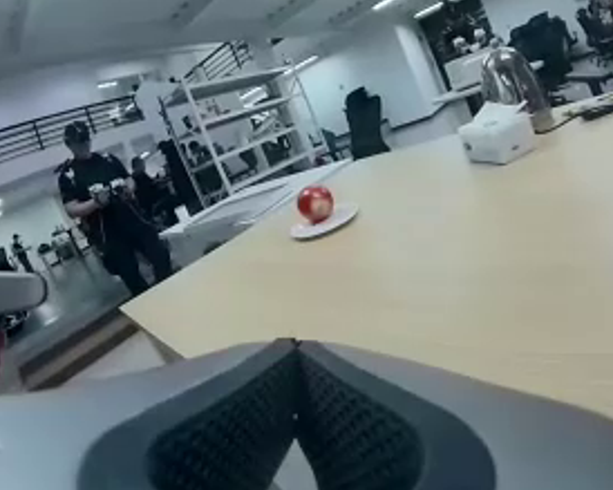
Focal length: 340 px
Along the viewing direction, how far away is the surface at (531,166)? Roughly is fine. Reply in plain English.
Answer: Close to 0.5m.
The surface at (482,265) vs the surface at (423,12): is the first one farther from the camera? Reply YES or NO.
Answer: NO
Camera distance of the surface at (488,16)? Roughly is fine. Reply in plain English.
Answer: 4.2m.
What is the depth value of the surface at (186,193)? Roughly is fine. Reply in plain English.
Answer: It's roughly 4.0m from the lens.
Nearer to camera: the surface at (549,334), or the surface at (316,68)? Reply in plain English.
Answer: The surface at (549,334) is nearer the lens.
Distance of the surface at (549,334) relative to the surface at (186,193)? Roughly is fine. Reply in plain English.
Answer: 4.2m
